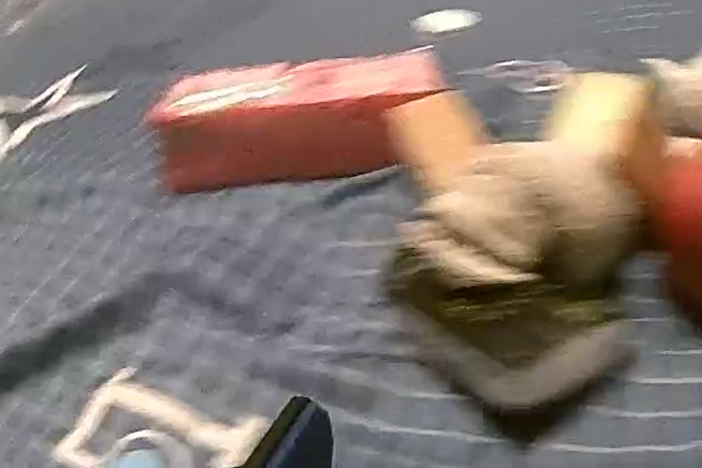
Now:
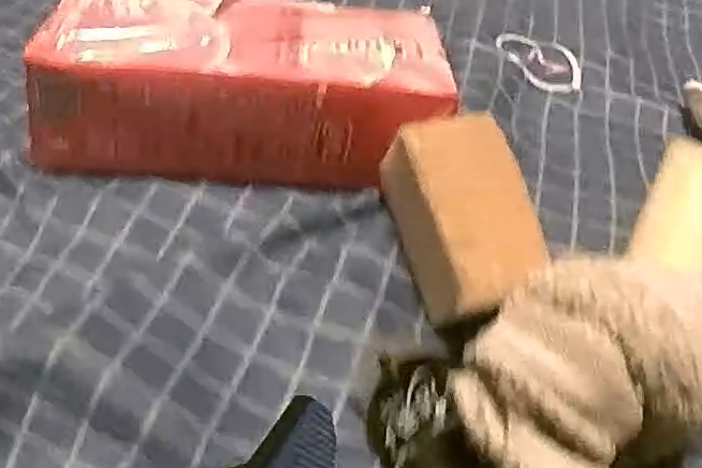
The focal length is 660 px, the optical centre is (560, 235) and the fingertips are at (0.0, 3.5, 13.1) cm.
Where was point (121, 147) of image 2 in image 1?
[223, 166]
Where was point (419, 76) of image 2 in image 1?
[416, 84]
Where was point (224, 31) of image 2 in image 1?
[284, 84]
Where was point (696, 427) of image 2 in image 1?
[599, 244]
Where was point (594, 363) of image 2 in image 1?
[503, 199]
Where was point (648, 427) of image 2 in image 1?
[561, 244]
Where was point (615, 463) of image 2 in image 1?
[539, 269]
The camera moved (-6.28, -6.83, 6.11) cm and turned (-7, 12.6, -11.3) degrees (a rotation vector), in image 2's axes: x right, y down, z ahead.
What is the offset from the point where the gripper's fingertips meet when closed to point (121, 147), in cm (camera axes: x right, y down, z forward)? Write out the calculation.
Match in image 1: (223, 166)
Lens distortion: large, but it has little effect on this depth
Corrected for the turn = (223, 166) rotated by (7, -12.6, 11.3) degrees = (34, -28)
Parallax in y = -28 - 147 = -175 px
Pixels from centre = -28 - 235 = -263 px
Depth = (focal length * move down - pixels from centre * move ahead) / parallax = (660 * (-6.83) - (-263) * 6.11) / (-175) = (-4507.8 - (-1606.93)) / (-175) = -2900.87 / (-175) = 16.6 cm
Right of the camera ≈ -13.2 cm
Down from the camera ≈ -2.7 cm
Offset = (right, down, depth) - fingertips = (-13.2, -2.7, 16.6) - (0.0, 3.5, 13.1) = (-13.2, -6.2, 3.5) cm
Between the fingers? no
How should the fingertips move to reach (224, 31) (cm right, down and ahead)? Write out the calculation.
Match in image 1: (284, 84)
Lens distortion: large, but it has little effect on this depth
Corrected for the turn = (284, 84) rotated by (7, -12.6, 11.3) degrees = (128, -106)
Parallax in y = -106 - 31 = -137 px
Pixels from centre = -106 - 235 = -341 px
Depth = (focal length * move down - pixels from centre * move ahead) / parallax = (660 * (-6.83) - (-341) * 6.11) / (-137) = (-4507.8 - (-2083.51)) / (-137) = -2424.29 / (-137) = 17.7 cm
Right of the camera ≈ -10.3 cm
Down from the camera ≈ -6.3 cm
Offset = (right, down, depth) - fingertips = (-10.3, -6.3, 17.7) - (0.0, 3.5, 13.1) = (-10.3, -9.8, 4.6) cm
Between the fingers? no
